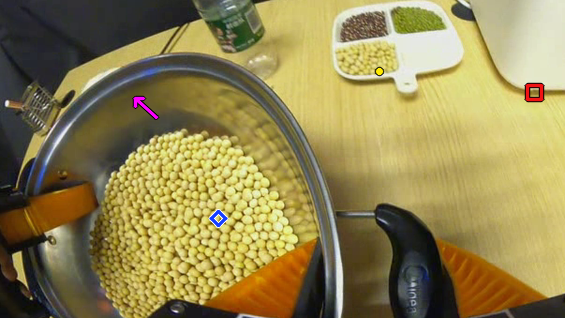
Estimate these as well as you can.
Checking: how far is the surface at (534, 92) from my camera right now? approximately 22.0 cm
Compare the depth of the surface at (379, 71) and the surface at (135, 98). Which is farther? the surface at (379, 71)
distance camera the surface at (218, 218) approximately 21.8 cm
